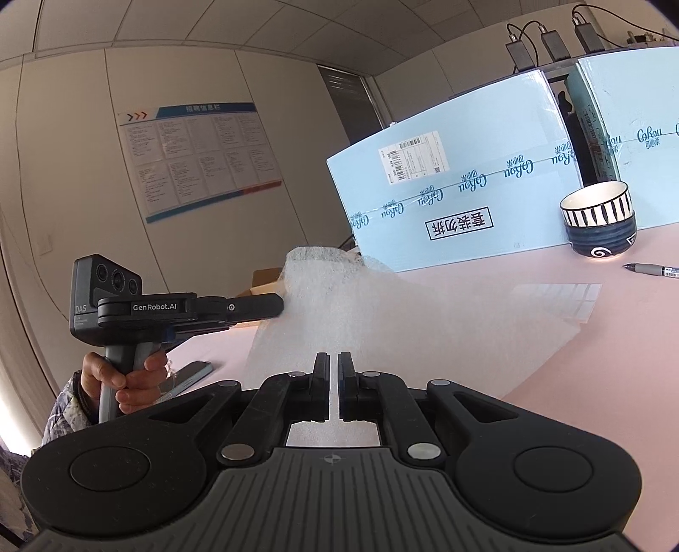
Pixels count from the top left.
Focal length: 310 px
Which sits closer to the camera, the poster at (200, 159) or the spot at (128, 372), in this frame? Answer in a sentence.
Comparing the poster at (200, 159) and the spot at (128, 372), the smaller distance from the camera belongs to the spot at (128, 372).
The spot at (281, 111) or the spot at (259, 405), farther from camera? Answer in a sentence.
When the spot at (281, 111) and the spot at (259, 405) are compared by camera distance, the farther is the spot at (281, 111).
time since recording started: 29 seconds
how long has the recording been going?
it's been going for 29 seconds.
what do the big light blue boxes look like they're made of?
they look like they're made of cardboard.
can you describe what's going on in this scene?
a hand on the left is holding a gripper device that has hold of a thin white sheet over a pink table, while another black gripper fills the bottom of the view. behind them are large light blue boxes, a patterned cup and a pen. a notice board hangs on the pale wall at the left.
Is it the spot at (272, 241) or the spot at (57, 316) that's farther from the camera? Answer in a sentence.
Checking the spot at (272, 241) against the spot at (57, 316), the farther from the camera turns out to be the spot at (272, 241).
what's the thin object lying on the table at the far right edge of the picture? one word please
pen
